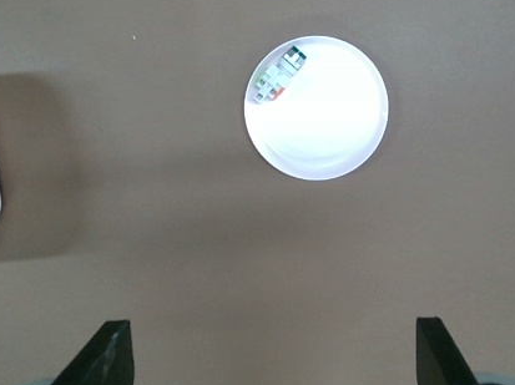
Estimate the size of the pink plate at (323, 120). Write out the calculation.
Physical span ≈ 18.6 cm
Edges: (316, 36), (316, 181)
Span in the image = 181 - 36 = 145 px
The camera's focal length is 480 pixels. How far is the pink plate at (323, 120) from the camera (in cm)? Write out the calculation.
Distance from the camera = focal length · physical span / span in the image = 480 · 18.6 / 145 = 61.6 cm
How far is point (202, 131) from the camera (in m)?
0.65
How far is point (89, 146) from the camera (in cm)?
65.6
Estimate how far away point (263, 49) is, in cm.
63.0
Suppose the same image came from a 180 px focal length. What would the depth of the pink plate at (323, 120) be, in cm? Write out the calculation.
Distance from the camera = focal length · physical span / span in the image = 180 · 18.6 / 145 = 23.1 cm
